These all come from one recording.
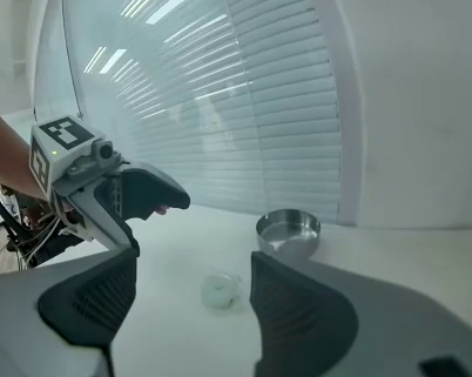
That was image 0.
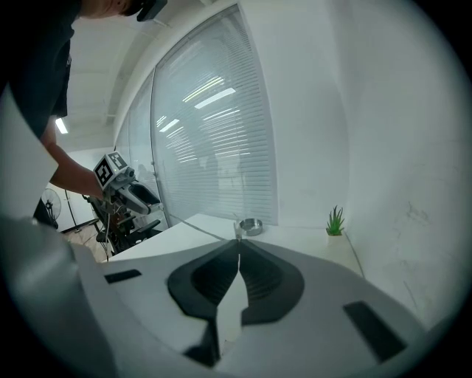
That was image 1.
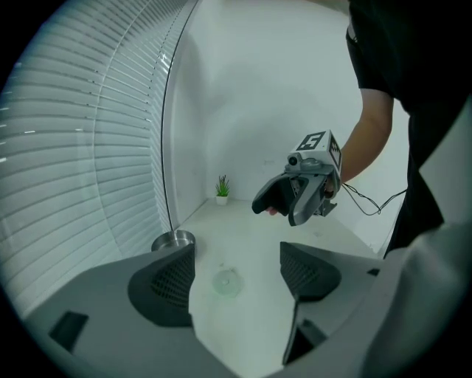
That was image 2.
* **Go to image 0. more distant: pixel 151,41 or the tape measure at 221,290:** Pixel 151,41
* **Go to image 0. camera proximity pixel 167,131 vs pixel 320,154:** Pixel 320,154
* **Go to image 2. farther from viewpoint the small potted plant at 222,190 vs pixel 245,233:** The small potted plant at 222,190
